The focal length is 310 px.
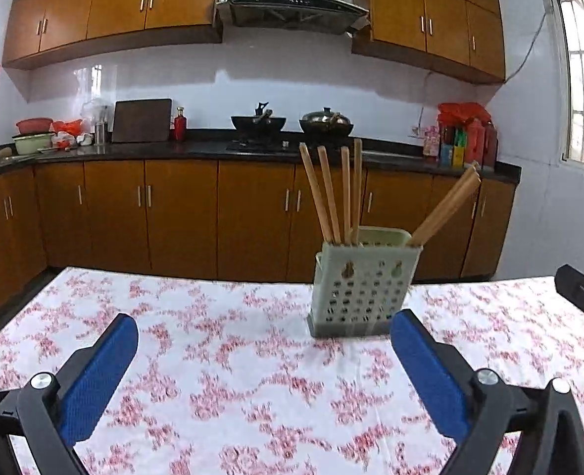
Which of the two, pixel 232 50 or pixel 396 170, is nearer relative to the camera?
pixel 396 170

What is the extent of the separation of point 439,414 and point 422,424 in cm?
26.3

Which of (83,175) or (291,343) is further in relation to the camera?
(83,175)

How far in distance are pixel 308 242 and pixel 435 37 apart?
60.17 inches

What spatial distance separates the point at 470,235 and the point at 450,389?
1997mm

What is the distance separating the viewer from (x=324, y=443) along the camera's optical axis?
0.806 feet

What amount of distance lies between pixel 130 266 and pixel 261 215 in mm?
802

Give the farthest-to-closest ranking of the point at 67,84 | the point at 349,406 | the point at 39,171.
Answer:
the point at 67,84
the point at 39,171
the point at 349,406

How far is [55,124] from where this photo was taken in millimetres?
1553

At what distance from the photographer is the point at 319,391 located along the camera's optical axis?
1.030ft

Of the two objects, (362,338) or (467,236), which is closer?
(362,338)

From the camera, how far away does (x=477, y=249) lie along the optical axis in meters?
1.775

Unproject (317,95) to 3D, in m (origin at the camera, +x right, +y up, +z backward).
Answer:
(0.184, 0.940, -1.875)

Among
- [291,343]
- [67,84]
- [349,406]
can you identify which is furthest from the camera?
[67,84]

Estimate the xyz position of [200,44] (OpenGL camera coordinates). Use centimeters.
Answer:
(-58.5, 128.2, -166.7)

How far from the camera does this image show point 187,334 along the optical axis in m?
0.382

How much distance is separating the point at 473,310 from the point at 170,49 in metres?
2.142

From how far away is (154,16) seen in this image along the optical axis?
1.249 metres

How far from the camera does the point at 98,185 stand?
1.363 m

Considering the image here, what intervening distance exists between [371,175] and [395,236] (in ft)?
3.902

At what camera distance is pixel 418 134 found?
2.037 meters

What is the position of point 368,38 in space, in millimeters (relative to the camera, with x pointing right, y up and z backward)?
(486, 1169, -1502)

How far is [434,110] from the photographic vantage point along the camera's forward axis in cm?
198.5
